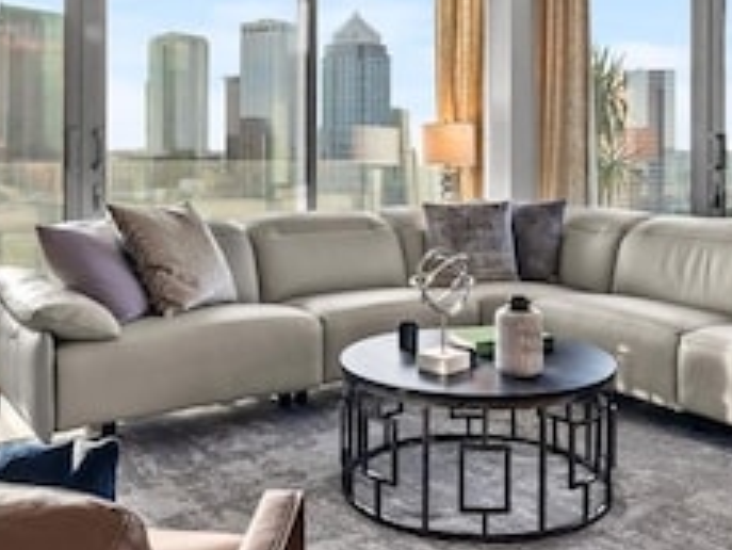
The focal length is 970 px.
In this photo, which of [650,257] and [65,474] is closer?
[65,474]

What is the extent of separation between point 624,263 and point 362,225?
128 cm

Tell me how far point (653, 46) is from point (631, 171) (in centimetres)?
72

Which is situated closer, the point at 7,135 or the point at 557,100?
the point at 7,135

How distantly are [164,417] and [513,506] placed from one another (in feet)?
5.26

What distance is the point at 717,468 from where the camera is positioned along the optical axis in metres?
3.30

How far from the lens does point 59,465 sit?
52.7 inches

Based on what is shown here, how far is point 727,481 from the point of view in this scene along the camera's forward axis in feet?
10.4

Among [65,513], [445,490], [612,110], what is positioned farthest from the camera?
[612,110]

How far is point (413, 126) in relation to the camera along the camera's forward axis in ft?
19.3

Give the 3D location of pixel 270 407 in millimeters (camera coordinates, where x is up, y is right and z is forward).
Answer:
(-530, -388, 4108)

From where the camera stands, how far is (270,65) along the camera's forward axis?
5.28 metres

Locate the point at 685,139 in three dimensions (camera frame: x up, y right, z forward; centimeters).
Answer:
(75, 174, 511)

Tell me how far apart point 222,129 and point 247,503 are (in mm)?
2567

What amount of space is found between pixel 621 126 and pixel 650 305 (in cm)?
172

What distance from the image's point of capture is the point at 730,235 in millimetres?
4129

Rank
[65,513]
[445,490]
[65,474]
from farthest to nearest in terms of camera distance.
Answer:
[445,490]
[65,474]
[65,513]

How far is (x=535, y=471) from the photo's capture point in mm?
3275

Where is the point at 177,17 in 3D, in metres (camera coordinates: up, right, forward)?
(1.33, -0.97, 4.90)

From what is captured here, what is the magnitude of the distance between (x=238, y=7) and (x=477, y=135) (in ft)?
5.61

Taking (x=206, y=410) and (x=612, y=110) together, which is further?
(x=612, y=110)

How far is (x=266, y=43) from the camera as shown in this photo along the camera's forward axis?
525 centimetres

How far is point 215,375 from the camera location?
3719 mm
